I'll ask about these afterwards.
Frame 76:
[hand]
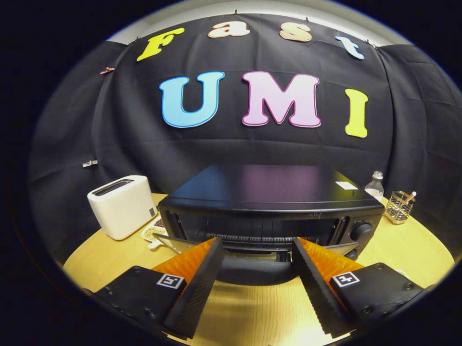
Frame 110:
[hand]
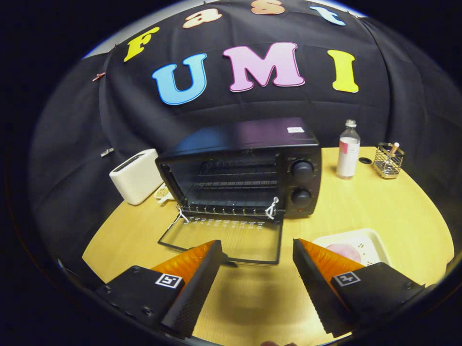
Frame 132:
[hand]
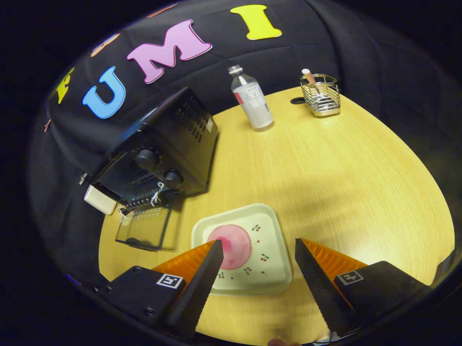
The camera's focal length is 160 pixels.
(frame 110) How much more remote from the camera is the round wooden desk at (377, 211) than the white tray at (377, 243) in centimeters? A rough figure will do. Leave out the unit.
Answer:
7
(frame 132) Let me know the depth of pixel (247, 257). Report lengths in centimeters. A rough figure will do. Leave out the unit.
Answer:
20
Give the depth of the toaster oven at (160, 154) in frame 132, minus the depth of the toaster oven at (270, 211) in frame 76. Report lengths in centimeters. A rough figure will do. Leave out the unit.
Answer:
7
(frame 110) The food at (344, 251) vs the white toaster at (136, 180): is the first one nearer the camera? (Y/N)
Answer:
Y
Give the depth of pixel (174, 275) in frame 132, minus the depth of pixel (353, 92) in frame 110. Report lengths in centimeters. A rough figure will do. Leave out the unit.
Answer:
-45
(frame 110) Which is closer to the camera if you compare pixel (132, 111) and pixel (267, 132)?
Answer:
pixel (267, 132)
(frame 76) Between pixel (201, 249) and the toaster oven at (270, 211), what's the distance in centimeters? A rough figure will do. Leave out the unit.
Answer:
9
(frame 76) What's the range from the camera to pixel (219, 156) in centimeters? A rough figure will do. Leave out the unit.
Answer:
71
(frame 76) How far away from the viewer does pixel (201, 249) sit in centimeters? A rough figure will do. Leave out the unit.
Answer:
12
